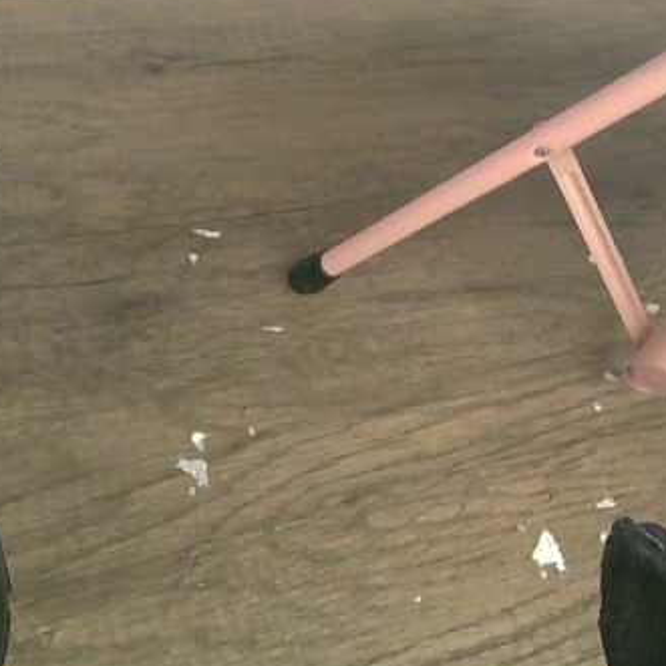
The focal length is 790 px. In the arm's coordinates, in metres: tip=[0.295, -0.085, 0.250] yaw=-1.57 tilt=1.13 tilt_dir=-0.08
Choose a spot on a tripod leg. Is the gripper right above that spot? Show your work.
Tripod leg: pixel (554, 147)
Spot straight below the gripper: below the image
Error right in the image ≈ 0.118 m
Error up in the image ≈ 0.207 m
Image right, in the arm's axes = (cos(yaw), sin(yaw)) = (cos(-1.57), sin(-1.57)) = (0.001, -1.000)
Image up, in the arm's axes = (-sin(yaw), cos(yaw)) = (1.000, 0.001)
Move = error right · image right + error up · image up = 0.118 · (0.001, -1.000) + 0.207 · (1.000, 0.001) = (0.207, -0.118) m
Target = tip + move = (0.295, -0.085) + (0.207, -0.118) = (0.502, -0.203) m
Distance to move = √(0.207² + (-0.118)²) = 0.238 m
Lined up (within 0.02 m)? 0.238 ≥ 0.02, so no
